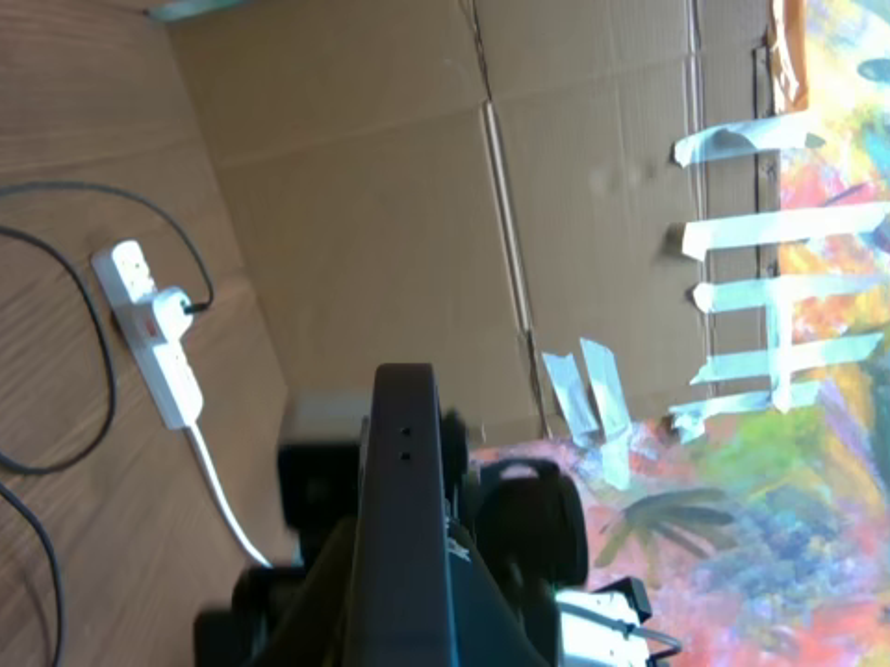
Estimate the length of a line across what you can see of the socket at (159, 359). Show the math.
True size ≈ 20.3 cm
Edge pixels: (113, 249), (188, 426)
Size in the image = √((188 − 113)² + (426 − 249)²) = 192 px
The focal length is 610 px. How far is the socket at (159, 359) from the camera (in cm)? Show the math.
Depth = focal length × true size / size in the image = 610 × 20.3 / 192 = 64.5 cm
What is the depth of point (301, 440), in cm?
18.2
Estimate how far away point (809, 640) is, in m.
1.268
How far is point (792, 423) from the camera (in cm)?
108.2
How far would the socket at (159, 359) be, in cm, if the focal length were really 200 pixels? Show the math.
Depth = focal length × true size / size in the image = 200 × 20.3 / 192 = 21.1 cm
